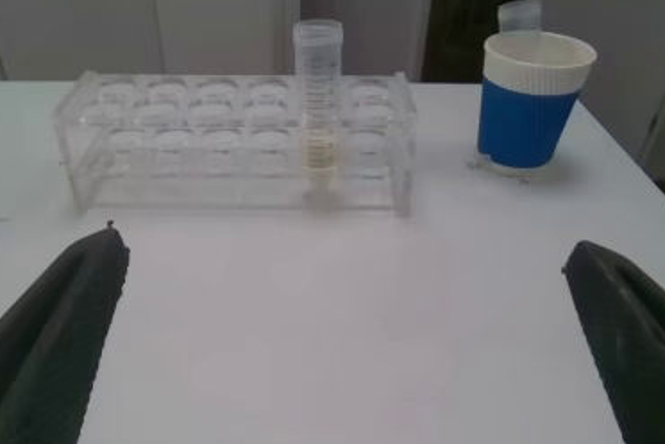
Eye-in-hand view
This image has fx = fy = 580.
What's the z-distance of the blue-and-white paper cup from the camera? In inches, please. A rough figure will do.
~17 in
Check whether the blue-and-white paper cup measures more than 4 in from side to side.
No
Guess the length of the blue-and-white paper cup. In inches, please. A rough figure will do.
~4 in
